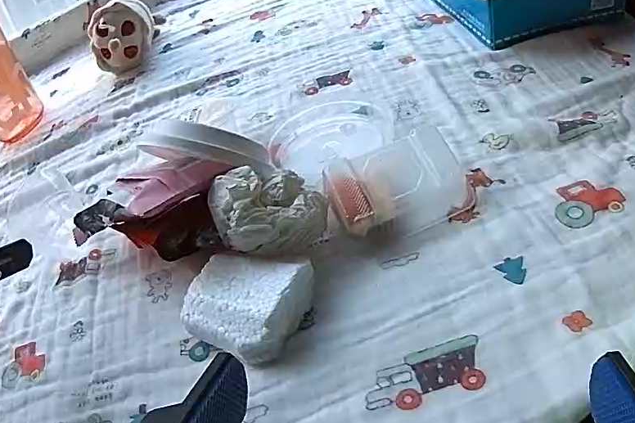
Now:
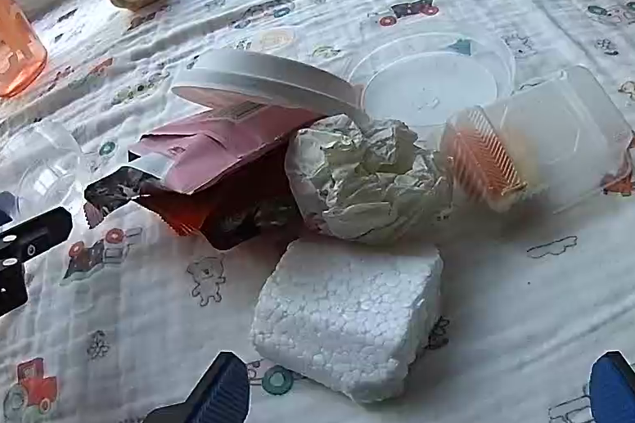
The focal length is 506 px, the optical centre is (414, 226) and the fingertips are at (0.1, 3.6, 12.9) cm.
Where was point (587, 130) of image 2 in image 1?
[428, 172]
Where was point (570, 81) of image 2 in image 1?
[419, 136]
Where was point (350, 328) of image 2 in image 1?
[240, 308]
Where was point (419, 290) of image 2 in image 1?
[287, 284]
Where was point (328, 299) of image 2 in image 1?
[229, 290]
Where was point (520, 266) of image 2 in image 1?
[374, 274]
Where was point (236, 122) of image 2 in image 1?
[178, 170]
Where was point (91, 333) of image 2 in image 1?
[73, 323]
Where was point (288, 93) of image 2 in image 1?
[213, 152]
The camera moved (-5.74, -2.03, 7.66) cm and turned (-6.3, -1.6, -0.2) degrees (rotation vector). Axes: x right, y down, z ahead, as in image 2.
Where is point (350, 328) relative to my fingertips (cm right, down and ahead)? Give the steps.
Same point in image 1: (240, 308)
Lens distortion: too large to triangulate
Depth by eye: about 16.5 cm
Right of the camera = (x - centre x) * depth / focal length = (350 - 414) * 16.5 / 506 = -2.1 cm
Down from the camera = (y - centre y) * depth / focal length = (328 - 226) * 16.5 / 506 = 3.3 cm
From the fingertips = (right, down, depth) - fingertips = (-2.1, 3.3, 16.5) - (0.1, 3.6, 12.9) = (-2.2, -0.3, 3.6) cm
Would closing now pinch that exact spot? no
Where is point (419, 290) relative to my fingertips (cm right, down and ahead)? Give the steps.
Same point in image 1: (287, 284)
Lens distortion: small
Without the rotation = (287, 284) rotated by (6.3, 1.6, 0.2) degrees = (303, 227)
Shift in x = 303 - 419 = -116 px
Pixels from centre = 303 - 414 = -111 px
Depth = (focal length * move right - pixels from centre * move ahead) / shift = (506 * (-5.74) - (-111) * 7.66) / (-116) = (-2904.44 - (-850.26)) / (-116) = -2054.18 / (-116) = 17.7 cm
Right of the camera = (x - centre x) * depth / focal length = (419 - 414) * 17.7 / 506 = 0.2 cm
Down from the camera = (y - centre y) * depth / focal length = (290 - 226) * 17.7 / 506 = 2.2 cm
From the fingertips = (right, down, depth) - fingertips = (0.2, 2.2, 17.7) - (0.1, 3.6, 12.9) = (0.1, -1.4, 4.8) cm
Would closing now pinch that exact spot? no
